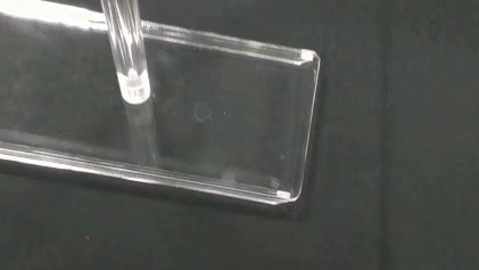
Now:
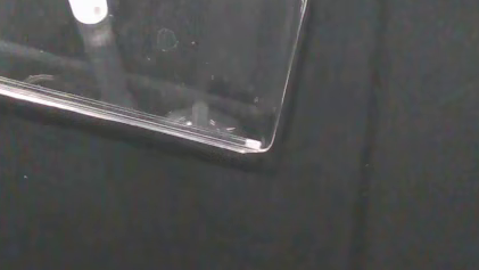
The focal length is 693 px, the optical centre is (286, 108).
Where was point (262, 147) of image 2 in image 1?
[291, 197]
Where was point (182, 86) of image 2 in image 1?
[217, 150]
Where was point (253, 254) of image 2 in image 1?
out of view
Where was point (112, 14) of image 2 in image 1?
[154, 94]
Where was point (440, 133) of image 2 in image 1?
[446, 175]
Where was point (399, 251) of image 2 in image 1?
out of view
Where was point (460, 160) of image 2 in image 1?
[466, 196]
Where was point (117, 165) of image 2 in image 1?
[167, 221]
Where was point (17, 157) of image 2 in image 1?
[80, 221]
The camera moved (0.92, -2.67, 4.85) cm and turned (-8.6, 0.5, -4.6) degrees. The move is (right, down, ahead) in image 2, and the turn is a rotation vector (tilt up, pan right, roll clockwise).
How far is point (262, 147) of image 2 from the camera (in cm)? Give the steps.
In image 1: (291, 197)
Lens distortion: small
Corrected for the turn = (291, 197) rotated by (8.6, -0.5, 4.6) degrees = (282, 92)
Shift in y = 92 - 147 = -55 px
Pixels from centre = 92 - 108 = -16 px
Depth = (focal length * move down - pixels from centre * move ahead) / shift = (693 * (-2.67) - (-16) * 4.85) / (-55) = (-1850.31 - (-77.6)) / (-55) = -1772.71 / (-55) = 32.2 cm
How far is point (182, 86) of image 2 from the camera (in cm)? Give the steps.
In image 1: (217, 150)
Lens distortion: small
Corrected for the turn = (217, 150) rotated by (8.6, -0.5, 4.6) degrees = (212, 40)
Shift in y = 40 - 86 = -46 px
Pixels from centre = 40 - 108 = -68 px
Depth = (focal length * move down - pixels from centre * move ahead) / shift = (693 * (-2.67) - (-68) * 4.85) / (-46) = (-1850.31 - (-329.8)) / (-46) = -1520.51 / (-46) = 33.1 cm
